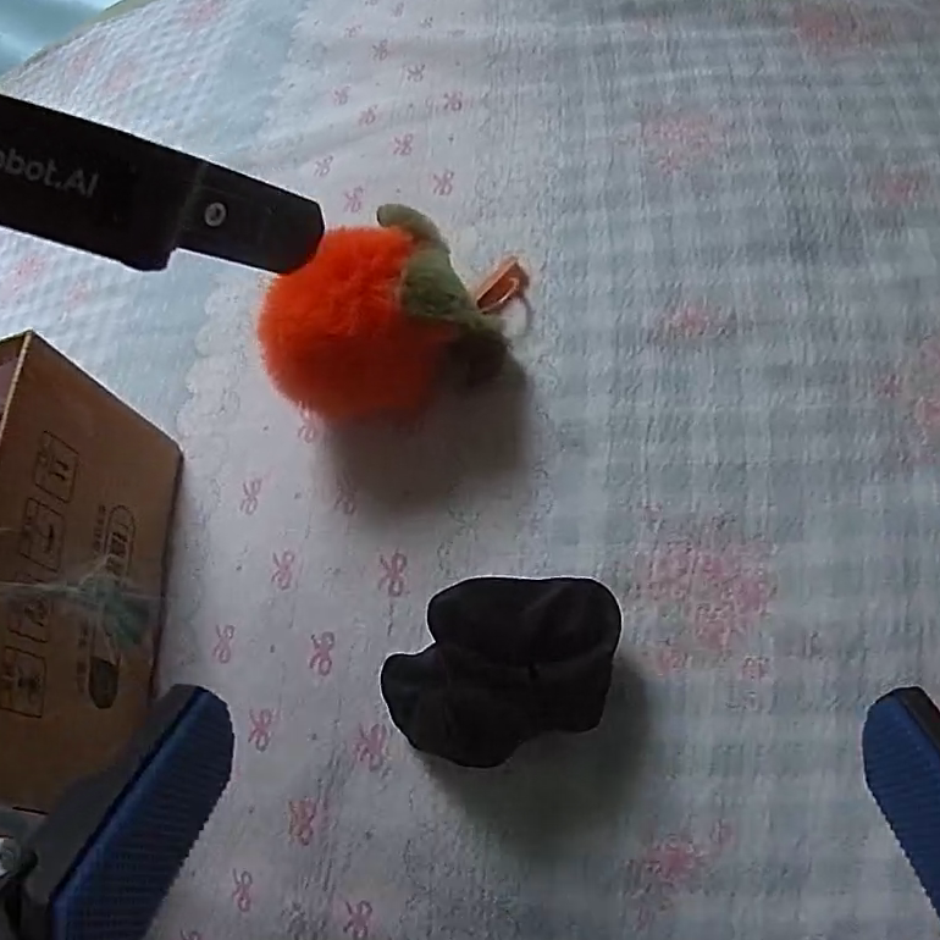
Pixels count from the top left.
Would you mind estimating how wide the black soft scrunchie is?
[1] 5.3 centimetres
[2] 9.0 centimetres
[1] 5.3 centimetres
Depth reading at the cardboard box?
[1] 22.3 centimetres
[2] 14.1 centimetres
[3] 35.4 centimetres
[1] 22.3 centimetres
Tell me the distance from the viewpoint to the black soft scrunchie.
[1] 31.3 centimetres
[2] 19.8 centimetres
[2] 19.8 centimetres
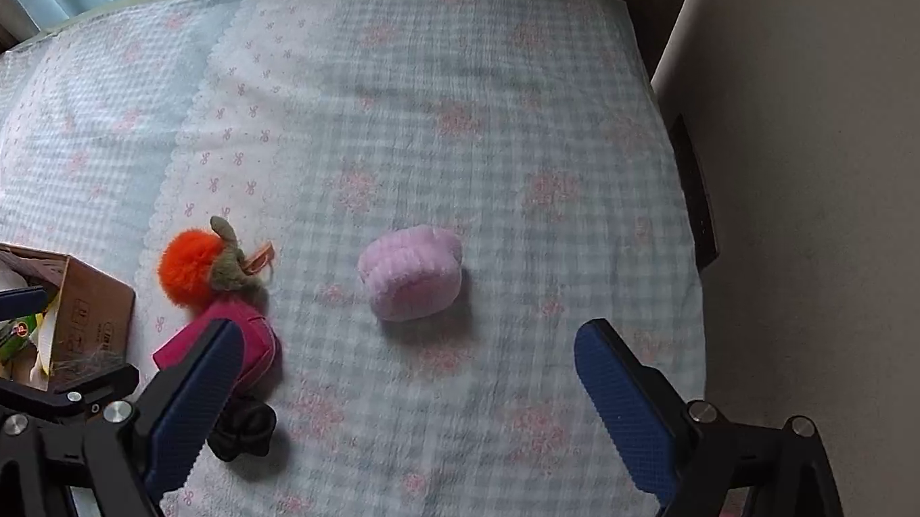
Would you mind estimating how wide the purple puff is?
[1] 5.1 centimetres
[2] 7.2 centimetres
[2] 7.2 centimetres
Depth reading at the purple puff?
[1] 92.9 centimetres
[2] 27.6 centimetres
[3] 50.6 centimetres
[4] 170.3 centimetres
[2] 27.6 centimetres
